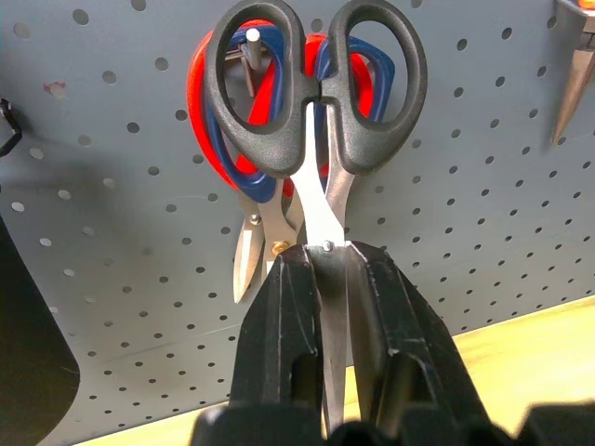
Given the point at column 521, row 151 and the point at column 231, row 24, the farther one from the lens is the point at column 521, row 151.
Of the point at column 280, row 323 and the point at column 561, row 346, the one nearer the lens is the point at column 280, row 323.
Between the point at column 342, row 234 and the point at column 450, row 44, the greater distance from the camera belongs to the point at column 450, row 44.
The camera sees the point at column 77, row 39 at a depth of 15.9 cm.
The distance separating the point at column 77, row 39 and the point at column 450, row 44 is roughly 18.0 cm.
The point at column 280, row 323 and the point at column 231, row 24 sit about 8.5 cm from each other.
